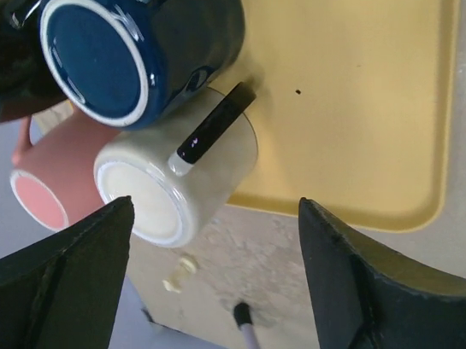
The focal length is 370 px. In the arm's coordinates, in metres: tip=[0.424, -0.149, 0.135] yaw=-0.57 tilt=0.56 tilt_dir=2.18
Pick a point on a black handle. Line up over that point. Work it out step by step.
Black handle: at (238, 99)
Spot straight below the gripper: (316, 91)
Offset right in the image ≈ -0.038 m
Offset up in the image ≈ -0.002 m
Image right, in the arm's axes = (cos(yaw), sin(yaw)) = (cos(-0.57), sin(-0.57)) = (0.842, -0.540)
Image up, in the arm's axes = (-sin(yaw), cos(yaw)) = (0.540, 0.842)
Move = offset right * image right + offset up * image up = -0.038 * (0.842, -0.540) + (-0.002) * (0.540, 0.842) = (-0.033, 0.019) m
New position = tip + move = (0.424, -0.149) + (-0.033, 0.019) = (0.391, -0.130) m
Length of the move = sqrt((-0.033)^2 + 0.019^2) = 0.038 m
Lined up to begin with (within 0.02 m)? 0.038 >= 0.02, so no
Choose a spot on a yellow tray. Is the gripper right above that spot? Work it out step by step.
Yellow tray: at (351, 1)
Spot straight below the gripper: (316, 91)
Offset right in the image ≈ 0.011 m
Offset up in the image ≈ 0.057 m
Image right, in the arm's axes = (cos(yaw), sin(yaw)) = (cos(-0.57), sin(-0.57)) = (0.842, -0.540)
Image up, in the arm's axes = (-sin(yaw), cos(yaw)) = (0.540, 0.842)
Move = offset right * image right + offset up * image up = 0.011 * (0.842, -0.540) + 0.057 * (0.540, 0.842) = (0.040, 0.042) m
New position = tip + move = (0.424, -0.149) + (0.040, 0.042) = (0.464, -0.107) m
Length of the move = sqrt(0.040^2 + 0.042^2) = 0.058 m
Lined up (within 0.02 m)? 0.058 >= 0.02, so no
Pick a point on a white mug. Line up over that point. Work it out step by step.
White mug: at (178, 163)
Spot straight below the gripper: (316, 91)
Offset right in the image ≈ -0.050 m
Offset up in the image ≈ -0.024 m
Image right, in the arm's axes = (cos(yaw), sin(yaw)) = (cos(-0.57), sin(-0.57)) = (0.842, -0.540)
Image up, in the arm's axes = (-sin(yaw), cos(yaw)) = (0.540, 0.842)
Move = offset right * image right + offset up * image up = -0.050 * (0.842, -0.540) + (-0.024) * (0.540, 0.842) = (-0.055, 0.007) m
New position = tip + move = (0.424, -0.149) + (-0.055, 0.007) = (0.369, -0.142) m
Length of the move = sqrt((-0.055)^2 + 0.007^2) = 0.055 m
Lined up to begin with (within 0.02 m)? 0.055 >= 0.02, so no
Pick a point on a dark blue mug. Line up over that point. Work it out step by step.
Dark blue mug: at (143, 25)
Spot straight below the gripper: (316, 91)
Offset right in the image ≈ -0.058 m
Offset up in the image ≈ 0.055 m
Image right, in the arm's axes = (cos(yaw), sin(yaw)) = (cos(-0.57), sin(-0.57)) = (0.842, -0.540)
Image up, in the arm's axes = (-sin(yaw), cos(yaw)) = (0.540, 0.842)
Move = offset right * image right + offset up * image up = -0.058 * (0.842, -0.540) + 0.055 * (0.540, 0.842) = (-0.019, 0.078) m
New position = tip + move = (0.424, -0.149) + (-0.019, 0.078) = (0.405, -0.071) m
Length of the move = sqrt((-0.019)^2 + 0.078^2) = 0.080 m
Lined up to begin with (within 0.02 m)? 0.080 >= 0.02, so no
